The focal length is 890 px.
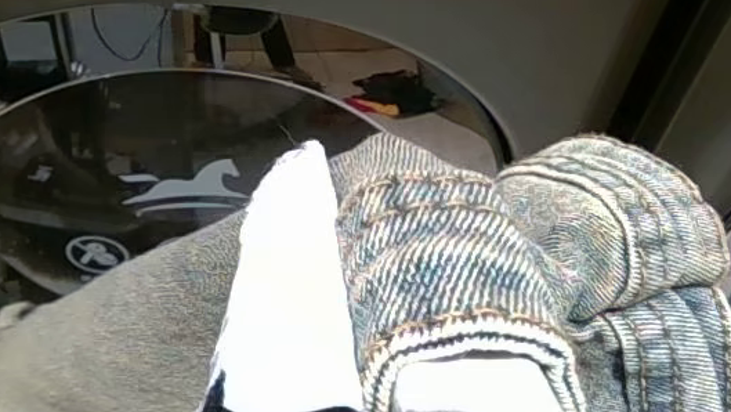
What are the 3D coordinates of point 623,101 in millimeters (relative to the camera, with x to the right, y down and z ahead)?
(205, -85, 749)

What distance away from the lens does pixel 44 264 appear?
0.75 meters

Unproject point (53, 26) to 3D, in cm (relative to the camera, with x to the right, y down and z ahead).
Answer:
(-18.8, -10.8, 52.4)

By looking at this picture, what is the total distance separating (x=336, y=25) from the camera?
1.811ft

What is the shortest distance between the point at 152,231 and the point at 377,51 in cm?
26.1

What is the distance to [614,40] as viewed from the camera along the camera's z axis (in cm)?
60.7

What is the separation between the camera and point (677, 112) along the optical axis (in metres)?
0.68

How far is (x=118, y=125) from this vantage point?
61.9cm

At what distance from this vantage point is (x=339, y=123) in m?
0.64

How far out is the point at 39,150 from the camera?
2.066ft

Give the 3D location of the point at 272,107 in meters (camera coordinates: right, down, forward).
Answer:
(-0.065, -0.069, 0.619)

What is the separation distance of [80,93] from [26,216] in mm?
161

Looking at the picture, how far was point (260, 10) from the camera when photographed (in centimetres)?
52.8

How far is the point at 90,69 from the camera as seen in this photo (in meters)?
0.56
